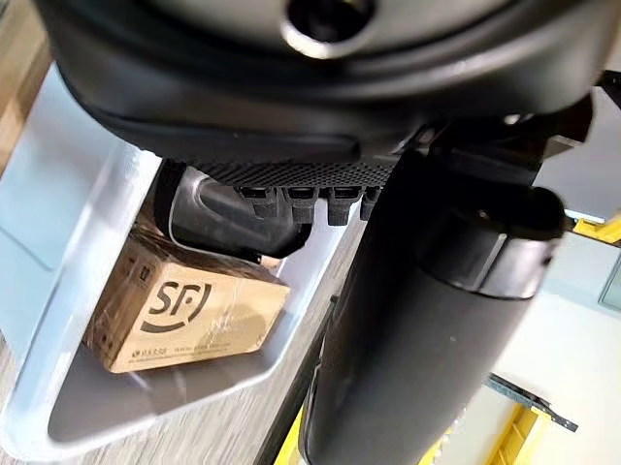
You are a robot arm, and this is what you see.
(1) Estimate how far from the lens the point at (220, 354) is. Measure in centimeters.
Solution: The point at (220, 354) sits about 44.7 cm away.
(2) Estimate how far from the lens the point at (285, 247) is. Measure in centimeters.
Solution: The point at (285, 247) sits about 53.2 cm away.
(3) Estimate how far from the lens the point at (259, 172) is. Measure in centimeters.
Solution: The point at (259, 172) sits about 9.1 cm away.
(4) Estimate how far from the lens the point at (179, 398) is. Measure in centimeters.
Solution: The point at (179, 398) sits about 37.1 cm away.
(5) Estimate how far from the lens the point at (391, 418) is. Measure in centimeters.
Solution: The point at (391, 418) sits about 7.7 cm away.
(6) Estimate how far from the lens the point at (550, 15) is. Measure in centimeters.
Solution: The point at (550, 15) sits about 3.8 cm away.
